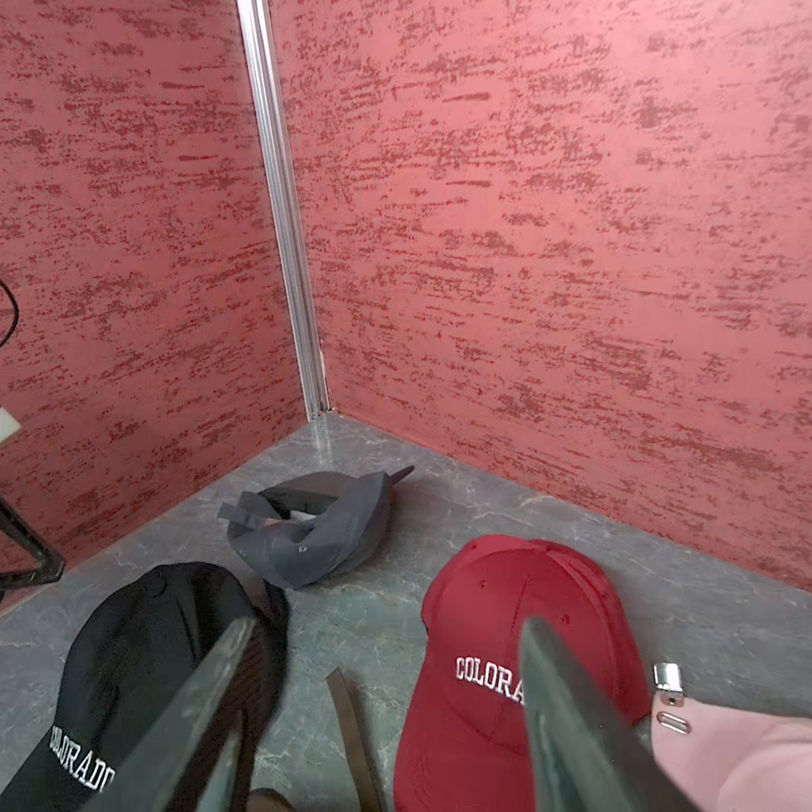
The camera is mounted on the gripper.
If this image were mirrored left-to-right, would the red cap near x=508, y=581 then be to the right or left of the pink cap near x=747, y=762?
Right.
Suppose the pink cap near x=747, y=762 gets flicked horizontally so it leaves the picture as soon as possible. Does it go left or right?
Right.
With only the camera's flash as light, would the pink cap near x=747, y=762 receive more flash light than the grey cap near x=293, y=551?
Yes.
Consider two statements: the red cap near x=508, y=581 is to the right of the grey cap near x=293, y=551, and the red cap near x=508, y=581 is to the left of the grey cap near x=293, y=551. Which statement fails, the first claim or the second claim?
The second claim.
